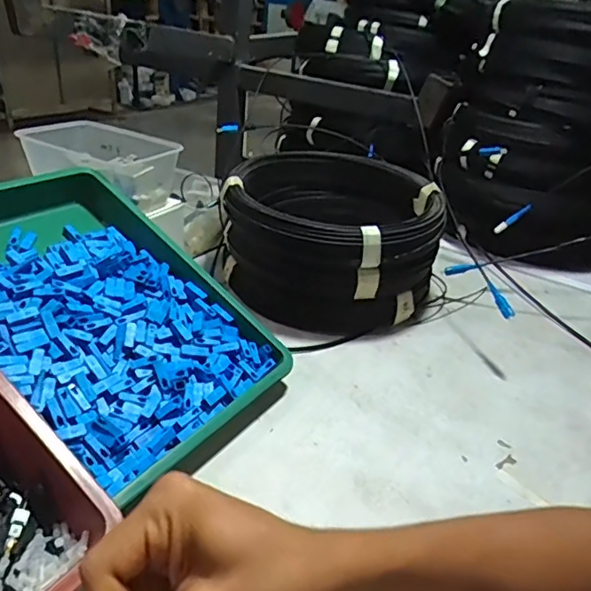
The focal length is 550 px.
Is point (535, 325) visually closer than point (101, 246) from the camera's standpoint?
No

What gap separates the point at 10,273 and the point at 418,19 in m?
0.803

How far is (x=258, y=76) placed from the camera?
0.930 m

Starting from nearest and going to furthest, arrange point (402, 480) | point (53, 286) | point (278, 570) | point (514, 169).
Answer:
point (278, 570), point (402, 480), point (53, 286), point (514, 169)

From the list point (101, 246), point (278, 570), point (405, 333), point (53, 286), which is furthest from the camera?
point (405, 333)

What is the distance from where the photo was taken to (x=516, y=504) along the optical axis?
0.438 metres

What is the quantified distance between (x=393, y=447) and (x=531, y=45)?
0.550m

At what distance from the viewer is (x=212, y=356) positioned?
0.513m

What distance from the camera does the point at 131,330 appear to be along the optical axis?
1.626ft

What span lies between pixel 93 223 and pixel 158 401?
0.762ft

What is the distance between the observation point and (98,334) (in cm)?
48.0

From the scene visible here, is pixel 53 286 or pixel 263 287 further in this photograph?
pixel 263 287

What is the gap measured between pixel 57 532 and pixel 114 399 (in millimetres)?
111

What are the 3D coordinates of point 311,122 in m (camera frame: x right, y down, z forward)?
(0.027, -0.298, 0.954)

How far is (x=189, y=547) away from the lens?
0.236m

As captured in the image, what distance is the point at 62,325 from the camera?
46.7cm

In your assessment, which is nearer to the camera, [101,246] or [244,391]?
[244,391]

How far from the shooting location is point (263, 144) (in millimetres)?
1095

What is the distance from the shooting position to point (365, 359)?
1.915 ft

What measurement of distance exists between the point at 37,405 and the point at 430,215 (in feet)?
1.465

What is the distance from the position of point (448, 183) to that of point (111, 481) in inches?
26.05

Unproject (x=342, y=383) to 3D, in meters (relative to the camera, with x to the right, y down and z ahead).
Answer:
(0.048, 0.089, 0.555)

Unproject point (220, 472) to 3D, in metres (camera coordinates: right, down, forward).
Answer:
(-0.059, 0.139, 0.433)
